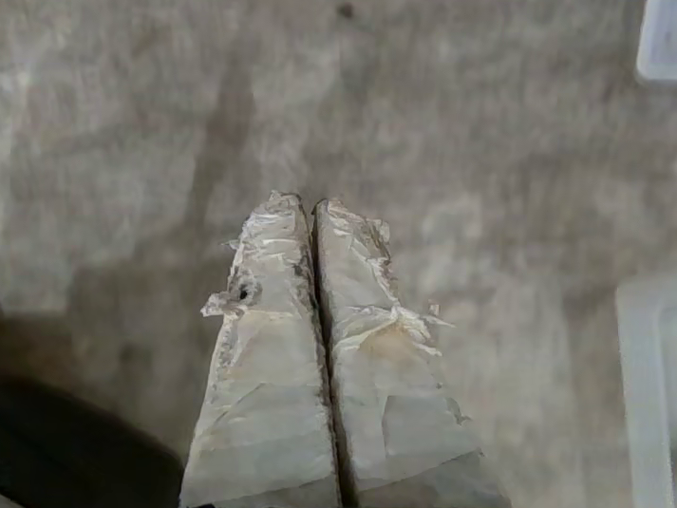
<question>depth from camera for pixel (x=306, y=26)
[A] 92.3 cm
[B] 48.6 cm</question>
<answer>[B] 48.6 cm</answer>
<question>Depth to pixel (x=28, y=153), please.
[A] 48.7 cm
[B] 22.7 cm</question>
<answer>[A] 48.7 cm</answer>
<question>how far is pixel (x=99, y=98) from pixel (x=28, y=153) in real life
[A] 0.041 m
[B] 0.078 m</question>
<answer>[B] 0.078 m</answer>
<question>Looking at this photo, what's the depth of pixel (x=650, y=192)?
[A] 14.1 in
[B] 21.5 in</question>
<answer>[B] 21.5 in</answer>
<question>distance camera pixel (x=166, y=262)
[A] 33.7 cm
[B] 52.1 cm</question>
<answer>[B] 52.1 cm</answer>
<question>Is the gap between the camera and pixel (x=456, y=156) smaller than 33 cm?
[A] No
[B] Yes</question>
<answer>[A] No</answer>
